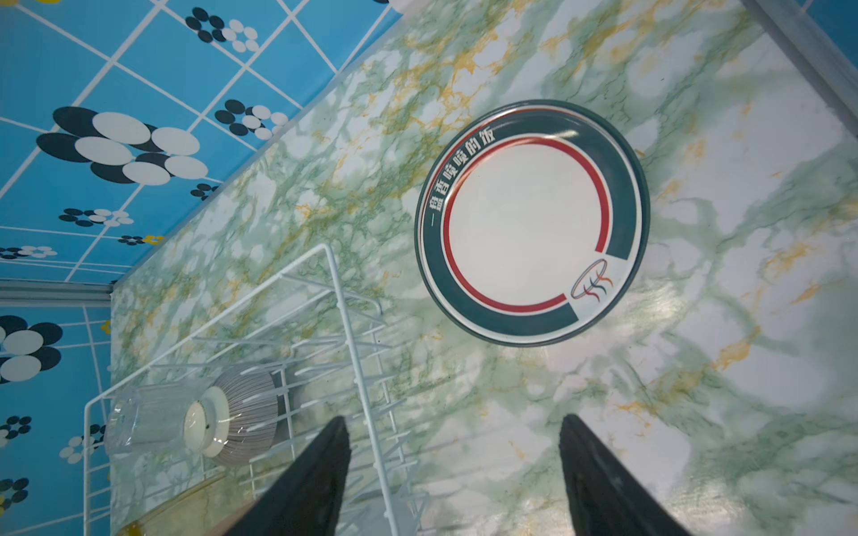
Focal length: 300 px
(1) Does the extended centerline of the gripper come within 0.05 metres of the plate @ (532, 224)? Answer yes or no.
Solution: no
(2) What's the camera's distance to the plate?
Solution: roughly 0.262 metres
